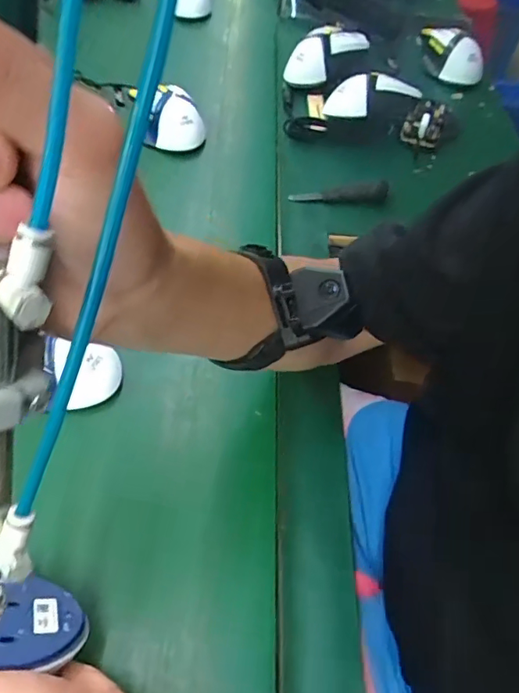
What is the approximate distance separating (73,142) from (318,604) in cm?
32.3

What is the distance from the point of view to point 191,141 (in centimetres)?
59.1

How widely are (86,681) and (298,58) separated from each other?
69.5cm

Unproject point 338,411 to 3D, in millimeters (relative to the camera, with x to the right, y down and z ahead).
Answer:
(58, 48, 380)

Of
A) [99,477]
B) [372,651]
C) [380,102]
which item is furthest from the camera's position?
[380,102]

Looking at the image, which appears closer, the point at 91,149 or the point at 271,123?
the point at 91,149

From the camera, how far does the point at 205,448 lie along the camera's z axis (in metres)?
0.44

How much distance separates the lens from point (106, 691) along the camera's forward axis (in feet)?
0.92

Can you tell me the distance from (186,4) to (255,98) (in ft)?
0.64

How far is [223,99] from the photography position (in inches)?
37.45

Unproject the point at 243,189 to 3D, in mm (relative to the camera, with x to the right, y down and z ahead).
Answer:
(-38, -370, 1214)

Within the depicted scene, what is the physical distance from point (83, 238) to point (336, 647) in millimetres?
313

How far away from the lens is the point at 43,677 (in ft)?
0.86

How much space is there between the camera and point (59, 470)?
39.7 cm

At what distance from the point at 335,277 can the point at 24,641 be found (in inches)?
9.92

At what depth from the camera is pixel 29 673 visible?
0.26 meters

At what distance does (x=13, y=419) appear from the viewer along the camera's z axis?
0.508 feet

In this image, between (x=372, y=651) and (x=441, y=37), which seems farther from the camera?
(x=441, y=37)

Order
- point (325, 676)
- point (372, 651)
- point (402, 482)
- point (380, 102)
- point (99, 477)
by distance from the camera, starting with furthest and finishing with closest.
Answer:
point (380, 102), point (372, 651), point (402, 482), point (99, 477), point (325, 676)

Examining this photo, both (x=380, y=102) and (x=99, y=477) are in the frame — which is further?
(x=380, y=102)

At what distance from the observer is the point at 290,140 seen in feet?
2.00

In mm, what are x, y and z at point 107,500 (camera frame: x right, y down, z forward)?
(-122, 123, 413)

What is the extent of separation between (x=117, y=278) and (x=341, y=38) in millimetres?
627
